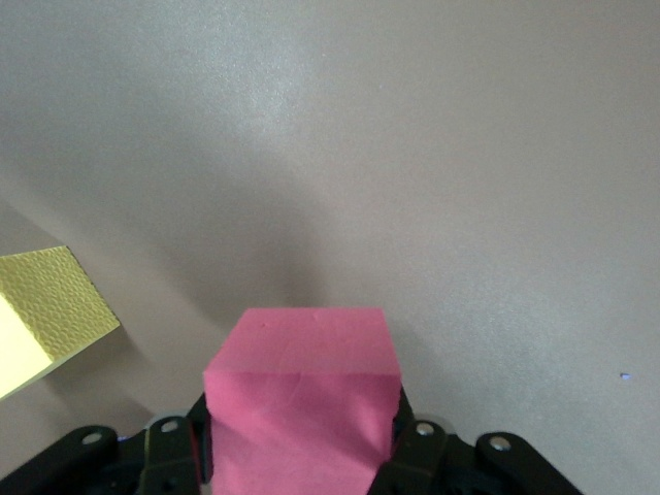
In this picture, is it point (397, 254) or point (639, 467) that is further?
point (639, 467)

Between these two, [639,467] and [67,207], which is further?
[639,467]

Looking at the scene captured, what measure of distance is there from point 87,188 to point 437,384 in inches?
9.69

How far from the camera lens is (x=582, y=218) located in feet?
0.770

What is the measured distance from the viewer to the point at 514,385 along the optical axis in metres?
0.252

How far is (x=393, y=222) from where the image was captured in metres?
0.237

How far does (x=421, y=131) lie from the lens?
22.8 cm

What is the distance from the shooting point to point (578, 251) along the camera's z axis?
9.37 inches

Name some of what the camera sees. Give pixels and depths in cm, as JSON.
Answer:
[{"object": "pinkish-red cube", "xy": [303, 383], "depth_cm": 11.5}]

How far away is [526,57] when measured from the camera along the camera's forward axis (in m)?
0.221

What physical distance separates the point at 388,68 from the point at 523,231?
123 mm

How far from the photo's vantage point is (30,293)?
203mm

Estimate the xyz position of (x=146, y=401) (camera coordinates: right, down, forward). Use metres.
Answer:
(-0.121, 0.097, 0.258)

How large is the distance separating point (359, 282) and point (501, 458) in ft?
0.488

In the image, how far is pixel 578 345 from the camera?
248 millimetres

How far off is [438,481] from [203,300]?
0.186 metres

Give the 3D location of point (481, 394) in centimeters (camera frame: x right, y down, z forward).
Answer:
(9.4, 9.1, 25.4)
